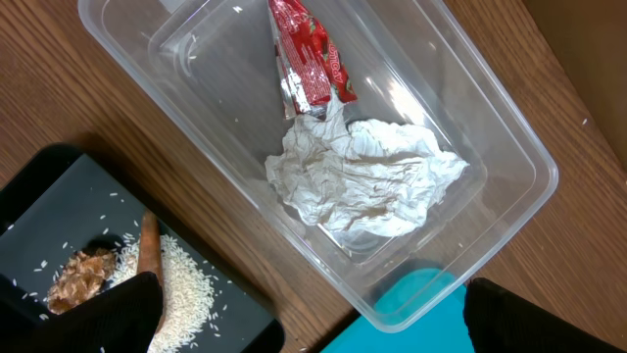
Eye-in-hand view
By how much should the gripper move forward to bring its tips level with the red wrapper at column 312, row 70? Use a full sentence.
To be level with the red wrapper at column 312, row 70, the gripper must still advance 21.3 cm.
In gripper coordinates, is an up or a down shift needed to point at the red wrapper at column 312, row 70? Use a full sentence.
In the gripper frame, pointing straight at the red wrapper at column 312, row 70 requires the gripper to move up.
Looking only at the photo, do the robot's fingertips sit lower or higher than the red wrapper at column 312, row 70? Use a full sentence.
The robot's fingertips are lower in the photo.
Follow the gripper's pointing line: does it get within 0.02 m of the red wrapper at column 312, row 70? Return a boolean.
false
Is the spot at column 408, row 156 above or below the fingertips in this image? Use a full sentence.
The spot at column 408, row 156 appears above the fingertips in the image.
